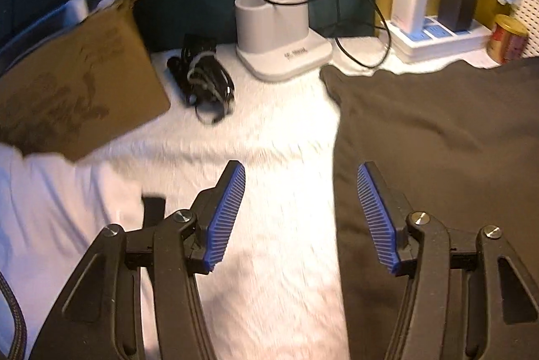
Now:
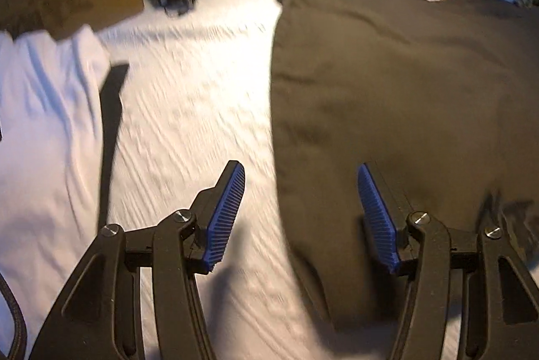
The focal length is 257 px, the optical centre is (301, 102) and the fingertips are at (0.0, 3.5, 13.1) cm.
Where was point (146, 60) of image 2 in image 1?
[184, 191]
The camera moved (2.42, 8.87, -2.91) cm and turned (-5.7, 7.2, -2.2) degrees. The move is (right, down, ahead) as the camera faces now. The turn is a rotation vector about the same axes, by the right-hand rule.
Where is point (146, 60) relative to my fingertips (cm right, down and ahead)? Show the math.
Match in image 1: (184, 191)
Lens distortion: too large to triangulate
Depth by eye ≈ 20.2 cm
Right of the camera ≈ -14.2 cm
Down from the camera ≈ -3.9 cm
From the fingertips = (right, down, depth) − fingertips = (-14.2, -3.9, 20.2) − (0.0, 3.5, 13.1) = (-14.2, -7.4, 7.1) cm
If I closed now, would that point be between the fingertips? no
